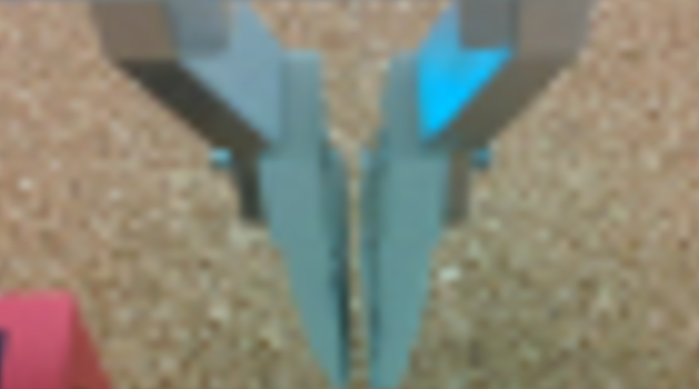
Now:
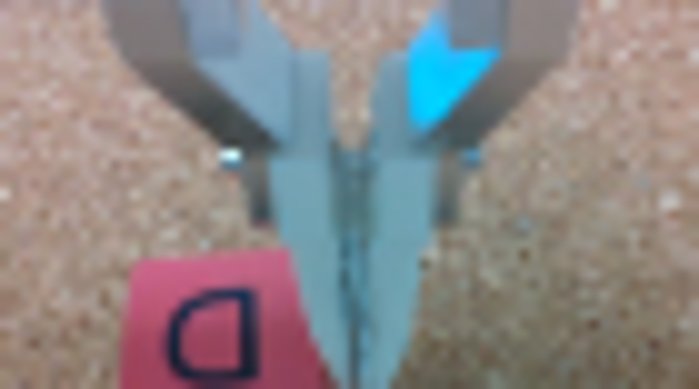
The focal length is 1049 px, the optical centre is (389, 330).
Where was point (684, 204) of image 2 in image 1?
[462, 275]
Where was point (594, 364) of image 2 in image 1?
out of view
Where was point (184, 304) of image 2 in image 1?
out of view
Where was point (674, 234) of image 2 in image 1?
[450, 303]
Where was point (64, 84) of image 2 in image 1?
out of view
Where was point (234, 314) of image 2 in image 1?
out of view
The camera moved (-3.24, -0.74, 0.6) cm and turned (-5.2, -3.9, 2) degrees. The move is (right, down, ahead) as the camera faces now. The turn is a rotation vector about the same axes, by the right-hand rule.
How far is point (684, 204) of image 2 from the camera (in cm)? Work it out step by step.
Same point in image 1: (462, 275)
Lens distortion: small
Without the rotation = (462, 275) rotated by (5.2, 3.9, -2) degrees = (532, 174)
Disparity in x = 532 - 684 = -152 px
Pixels from centre = 532 - 389 = 143 px
Depth = (focal length × move right - pixels from centre × move ahead) / disparity = (1049 × (-3.24) - 143 × 0.6) / (-152) = (-3398.76 - 85.8) / (-152) = -3484.56 / (-152) = 22.9 cm
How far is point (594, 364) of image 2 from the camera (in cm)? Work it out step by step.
Same point in image 1: out of view, so can't triangulate
Depth ≈ 21.4 cm
